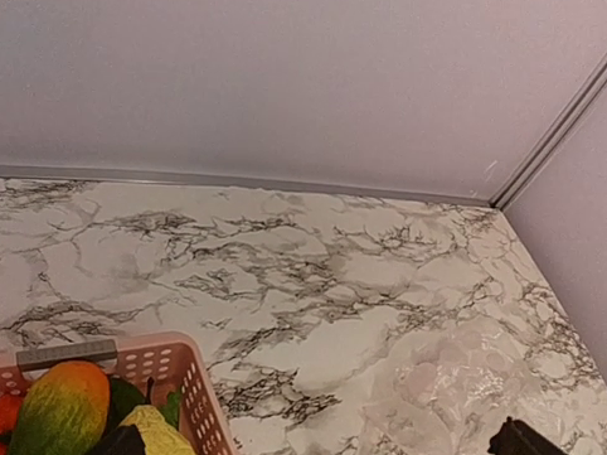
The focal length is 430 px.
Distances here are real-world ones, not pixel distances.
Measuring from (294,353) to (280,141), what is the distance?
1.006 ft

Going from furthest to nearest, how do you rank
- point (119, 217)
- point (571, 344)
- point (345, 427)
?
point (571, 344)
point (119, 217)
point (345, 427)

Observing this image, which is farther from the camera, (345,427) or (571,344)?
(571,344)

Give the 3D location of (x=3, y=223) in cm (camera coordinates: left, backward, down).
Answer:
(34.6, -40.7, -0.5)

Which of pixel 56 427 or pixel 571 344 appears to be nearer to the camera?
pixel 56 427

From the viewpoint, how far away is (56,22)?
1.224 feet

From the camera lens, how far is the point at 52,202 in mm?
456

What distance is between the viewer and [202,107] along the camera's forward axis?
52.5cm

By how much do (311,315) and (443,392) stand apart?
196 mm

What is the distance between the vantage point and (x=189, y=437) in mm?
341

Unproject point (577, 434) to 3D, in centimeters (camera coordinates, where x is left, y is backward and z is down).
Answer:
(-42.3, -51.1, 32.0)

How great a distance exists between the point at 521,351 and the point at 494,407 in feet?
0.460

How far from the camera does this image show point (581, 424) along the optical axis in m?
0.529

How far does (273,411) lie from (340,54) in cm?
43.6

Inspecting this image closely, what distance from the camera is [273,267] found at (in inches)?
20.71

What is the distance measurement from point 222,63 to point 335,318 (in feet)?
1.111

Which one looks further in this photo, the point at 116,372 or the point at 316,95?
the point at 316,95

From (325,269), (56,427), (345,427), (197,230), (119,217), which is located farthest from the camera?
(325,269)

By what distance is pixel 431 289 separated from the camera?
0.610 metres

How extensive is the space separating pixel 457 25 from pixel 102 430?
62.5 cm

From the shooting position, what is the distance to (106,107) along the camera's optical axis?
47.6cm

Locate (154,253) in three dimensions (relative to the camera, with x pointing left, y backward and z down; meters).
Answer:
(0.172, -0.470, 0.030)

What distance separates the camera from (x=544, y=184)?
0.824 meters
